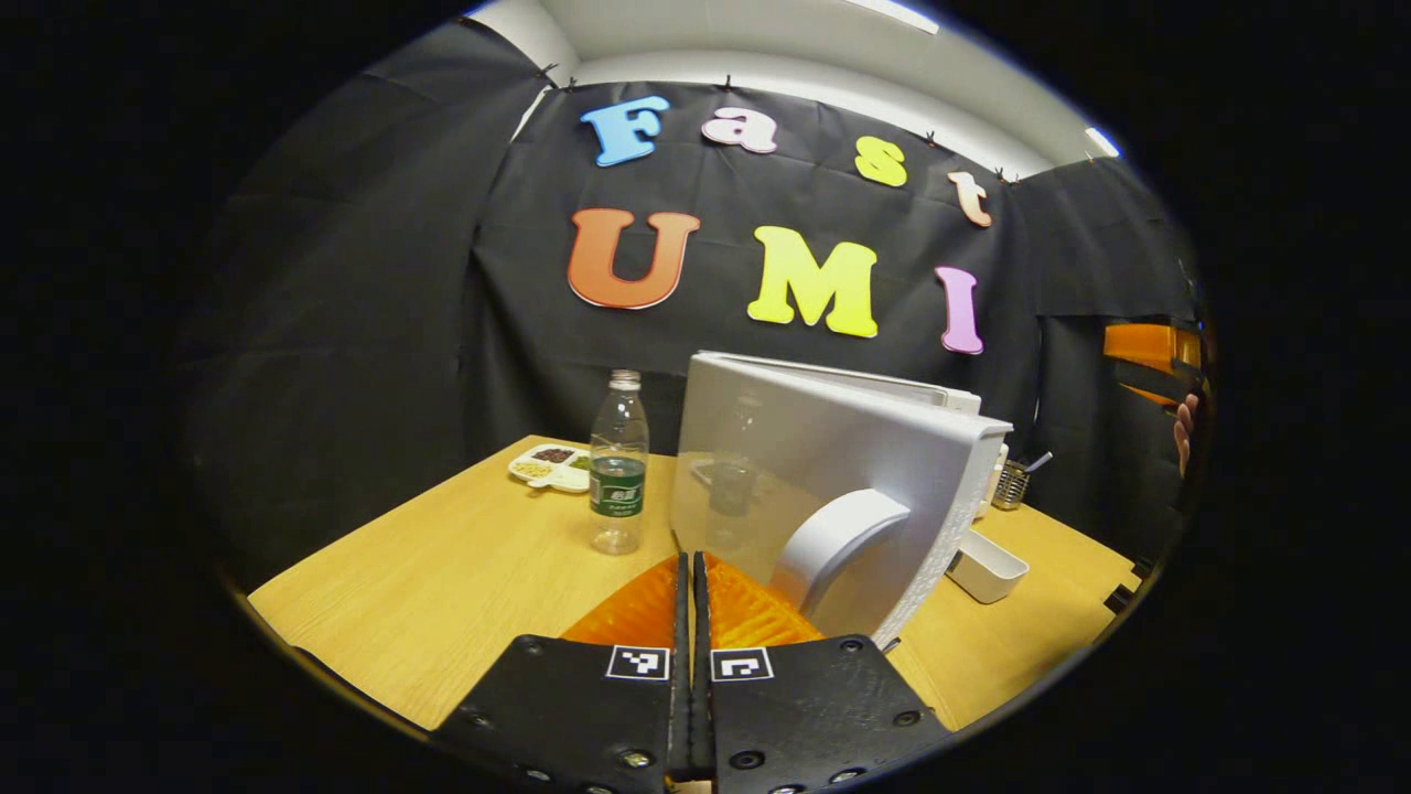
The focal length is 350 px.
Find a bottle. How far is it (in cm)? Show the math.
Location: (620, 426)
Edge pixels: (590, 460), (647, 463)
Span in the image = √((647 − 590)² + (463 − 460)²) = 57 px
Actual span ≈ 5.4 cm
Distance = focal length × actual span / span in the image = 350 × 5.4 / 57 = 33.2 cm
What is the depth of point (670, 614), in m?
0.09
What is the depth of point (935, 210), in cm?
73.2
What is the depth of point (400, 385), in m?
0.52
